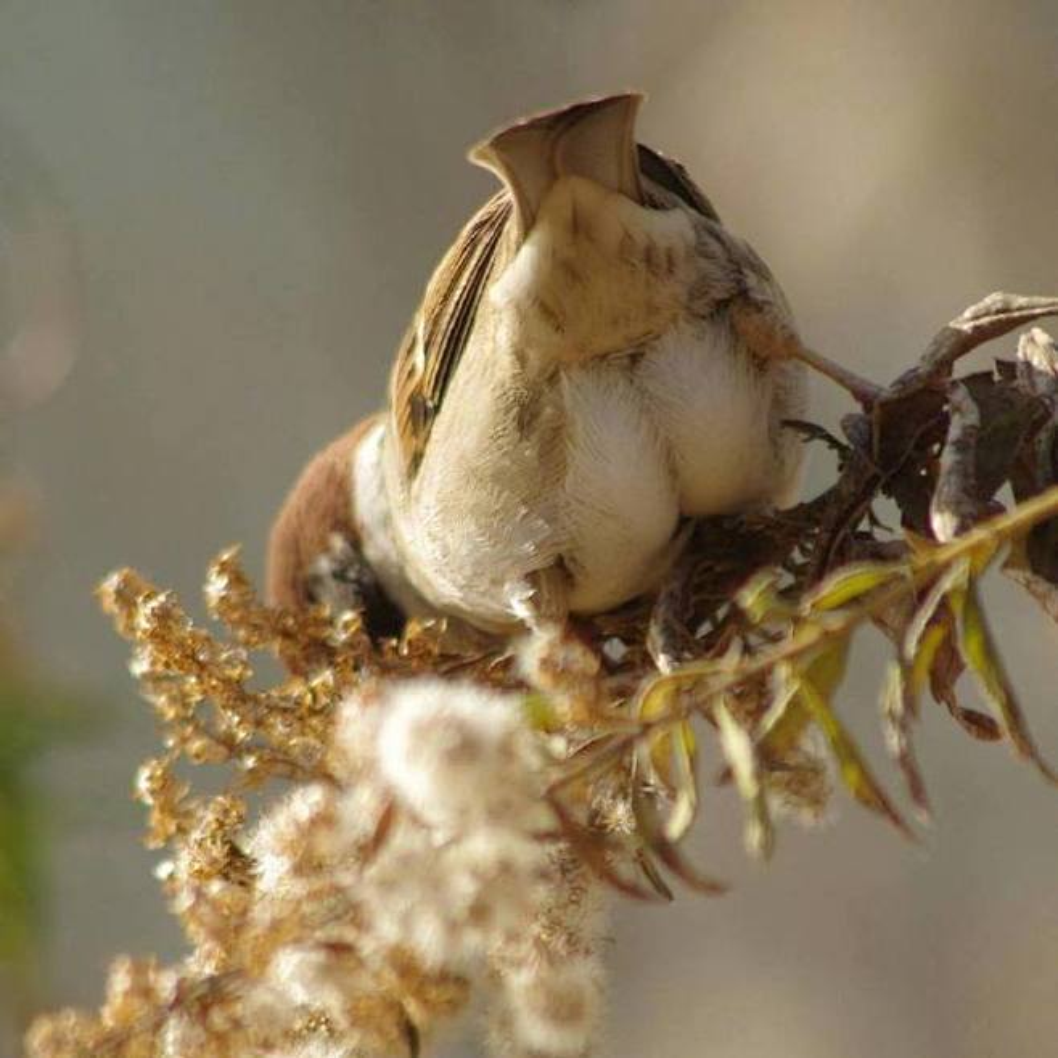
the fluffy white seed head seen at 459,756 measured width = 21 mm
